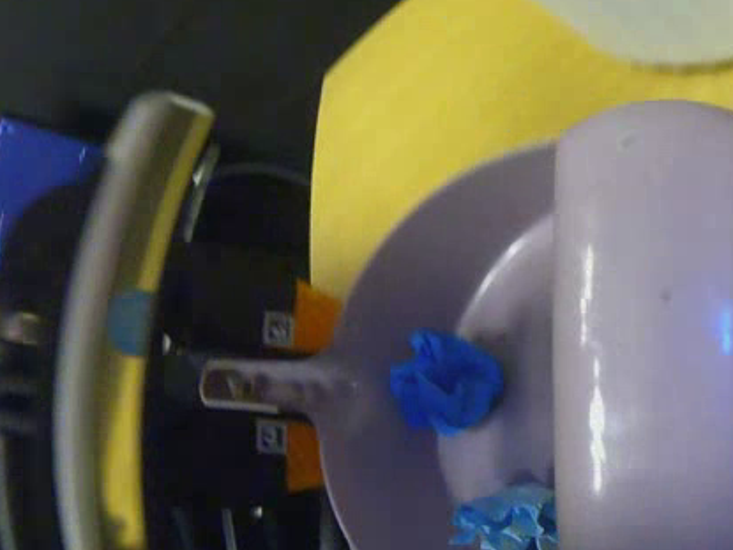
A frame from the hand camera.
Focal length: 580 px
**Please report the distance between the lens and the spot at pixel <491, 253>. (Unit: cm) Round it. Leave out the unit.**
28

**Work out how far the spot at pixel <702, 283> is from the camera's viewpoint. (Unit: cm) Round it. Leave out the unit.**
7

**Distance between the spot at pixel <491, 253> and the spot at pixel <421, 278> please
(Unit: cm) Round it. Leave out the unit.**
4

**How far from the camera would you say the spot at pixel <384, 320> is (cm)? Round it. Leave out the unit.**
29

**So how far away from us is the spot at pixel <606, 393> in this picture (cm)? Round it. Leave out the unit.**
7

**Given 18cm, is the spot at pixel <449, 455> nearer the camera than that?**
no

